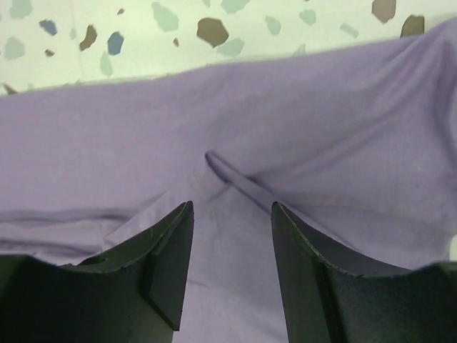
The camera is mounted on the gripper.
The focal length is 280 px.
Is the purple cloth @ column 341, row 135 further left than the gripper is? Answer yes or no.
No
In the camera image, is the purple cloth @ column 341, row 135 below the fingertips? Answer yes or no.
No
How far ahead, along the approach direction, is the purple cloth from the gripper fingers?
Around 0.04 metres
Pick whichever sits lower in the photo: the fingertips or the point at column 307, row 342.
The point at column 307, row 342
